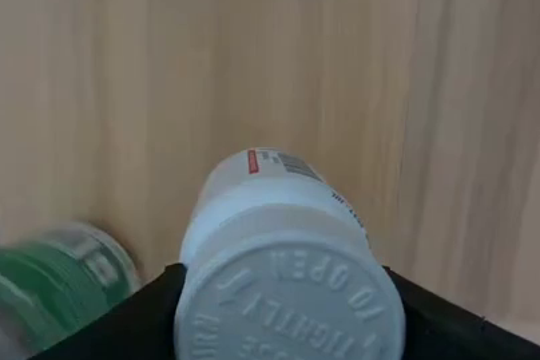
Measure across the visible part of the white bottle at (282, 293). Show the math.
Physical span ≈ 4.0 cm
Opposite edges: (185, 284), (401, 304)
Span in the image = √((401 - 185)² + (304 - 284)²) = 217 px
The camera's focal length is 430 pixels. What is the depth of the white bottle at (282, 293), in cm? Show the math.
Depth = focal length × physical span / span in the image = 430 × 4.0 / 217 = 7.9 cm
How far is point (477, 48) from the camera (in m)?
0.202
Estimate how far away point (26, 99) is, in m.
0.204
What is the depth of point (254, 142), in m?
0.187
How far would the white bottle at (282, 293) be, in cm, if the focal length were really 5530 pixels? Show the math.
Depth = focal length × physical span / span in the image = 5530 × 4.0 / 217 = 101.9 cm
